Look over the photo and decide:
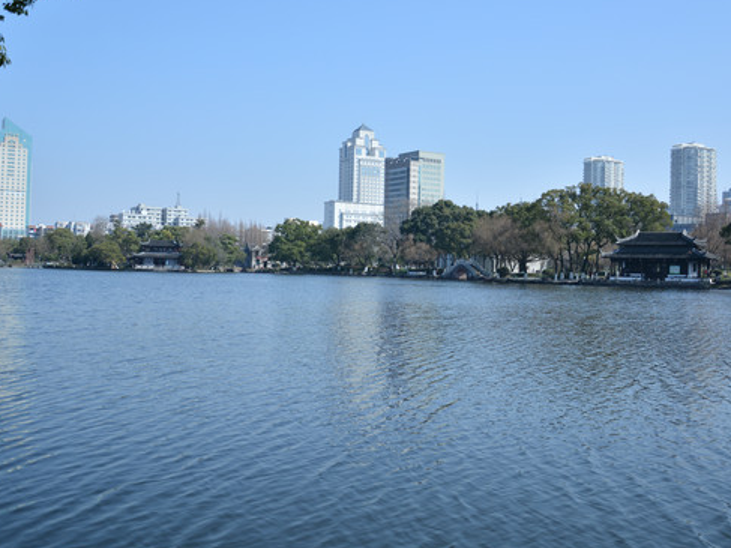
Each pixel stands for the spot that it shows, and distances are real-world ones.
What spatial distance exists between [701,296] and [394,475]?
5687 centimetres

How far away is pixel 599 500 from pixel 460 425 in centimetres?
397

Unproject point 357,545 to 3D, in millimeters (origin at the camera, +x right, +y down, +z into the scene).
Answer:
(-75, 2789, 7444)

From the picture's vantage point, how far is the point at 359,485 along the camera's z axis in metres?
9.28

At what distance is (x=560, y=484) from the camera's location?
9.41m

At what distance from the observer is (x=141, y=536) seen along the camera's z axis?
7549mm

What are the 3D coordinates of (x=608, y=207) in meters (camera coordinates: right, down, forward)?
(25.55, -6.94, 75.33)

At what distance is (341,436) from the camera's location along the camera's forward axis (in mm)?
11709

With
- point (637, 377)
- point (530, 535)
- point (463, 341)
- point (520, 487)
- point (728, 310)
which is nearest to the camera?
point (530, 535)

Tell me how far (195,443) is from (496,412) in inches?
222

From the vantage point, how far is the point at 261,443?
36.4 feet

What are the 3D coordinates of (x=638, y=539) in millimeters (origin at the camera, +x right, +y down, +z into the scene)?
(2924, 2843, 7651)

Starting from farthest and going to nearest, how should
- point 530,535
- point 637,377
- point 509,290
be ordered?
point 509,290 → point 637,377 → point 530,535

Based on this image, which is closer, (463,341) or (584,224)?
(463,341)

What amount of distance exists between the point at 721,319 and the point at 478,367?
22694 millimetres

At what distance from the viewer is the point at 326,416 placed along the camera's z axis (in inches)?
513

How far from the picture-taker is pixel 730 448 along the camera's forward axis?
11.3 m

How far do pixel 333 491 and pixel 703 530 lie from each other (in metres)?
4.29

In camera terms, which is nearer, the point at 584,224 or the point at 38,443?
the point at 38,443

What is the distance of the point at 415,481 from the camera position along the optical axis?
949cm

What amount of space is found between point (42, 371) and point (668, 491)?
13657 mm

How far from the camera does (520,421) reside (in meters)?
12.9

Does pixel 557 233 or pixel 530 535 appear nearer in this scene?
pixel 530 535
